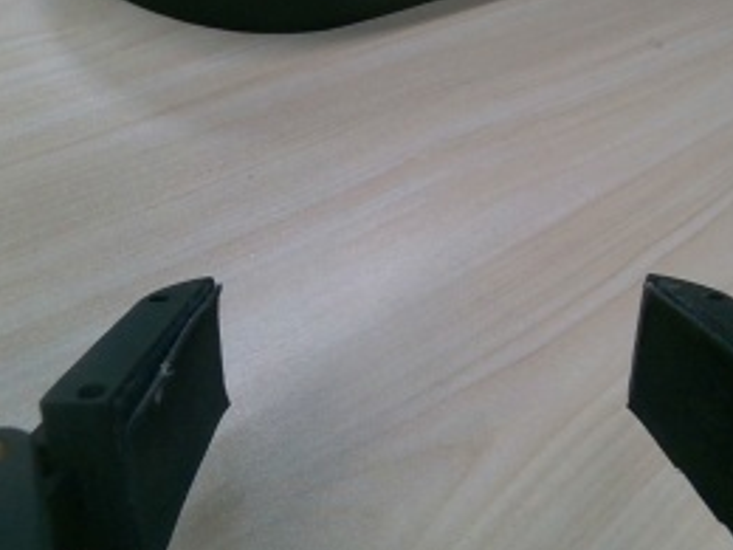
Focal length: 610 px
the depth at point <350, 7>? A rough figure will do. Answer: Maybe 8 in.
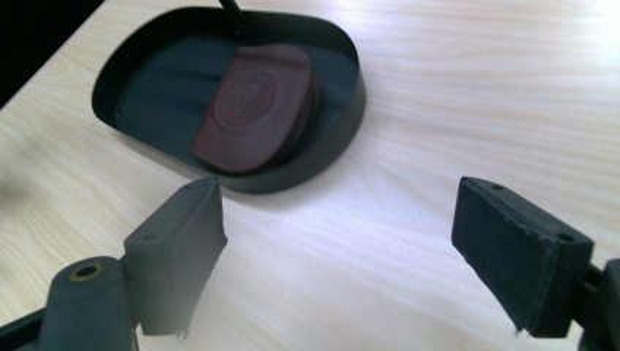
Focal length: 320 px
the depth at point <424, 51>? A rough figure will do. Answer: Maybe 10 in.
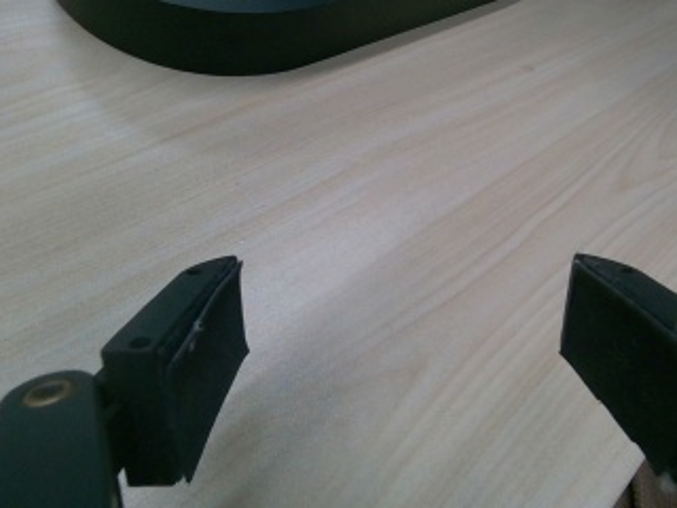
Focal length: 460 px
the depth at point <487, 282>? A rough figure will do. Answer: Maybe 7 in.
